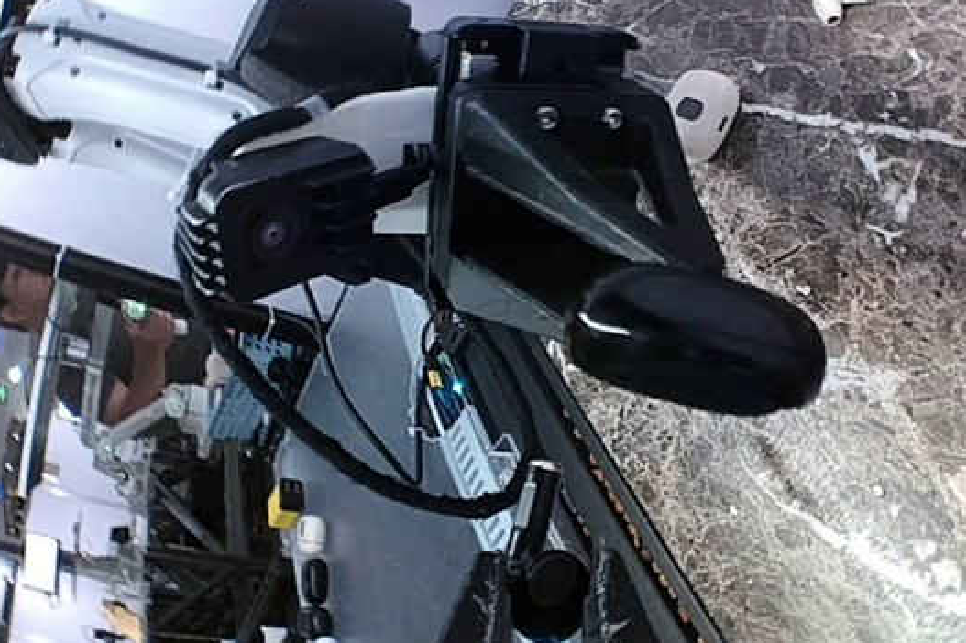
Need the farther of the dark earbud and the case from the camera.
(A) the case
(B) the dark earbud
(A) the case
